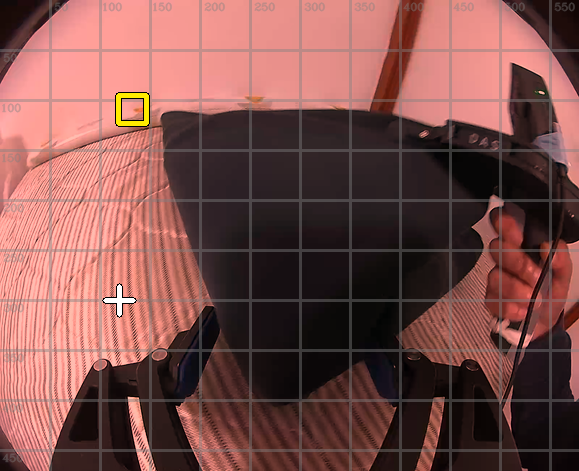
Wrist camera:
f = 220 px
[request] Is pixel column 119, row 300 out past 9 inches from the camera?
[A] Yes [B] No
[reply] B
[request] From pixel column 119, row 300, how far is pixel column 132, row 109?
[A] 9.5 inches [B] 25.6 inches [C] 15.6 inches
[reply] C
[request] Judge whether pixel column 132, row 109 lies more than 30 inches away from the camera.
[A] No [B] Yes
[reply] A
